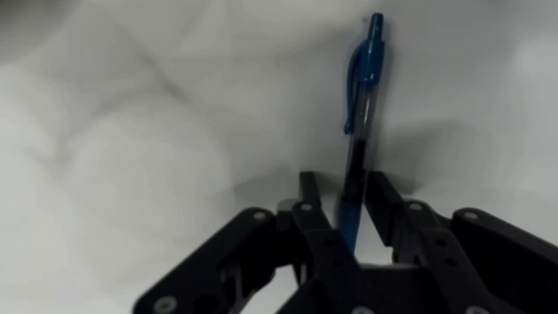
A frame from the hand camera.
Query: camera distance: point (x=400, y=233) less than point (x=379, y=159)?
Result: yes
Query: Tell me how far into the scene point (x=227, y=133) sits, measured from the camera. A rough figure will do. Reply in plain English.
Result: Its depth is about 164 millimetres.
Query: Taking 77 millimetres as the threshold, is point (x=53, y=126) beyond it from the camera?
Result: yes
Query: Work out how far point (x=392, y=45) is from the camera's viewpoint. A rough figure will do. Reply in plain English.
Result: 147 millimetres, roughly.
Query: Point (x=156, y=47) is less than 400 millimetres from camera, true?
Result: yes
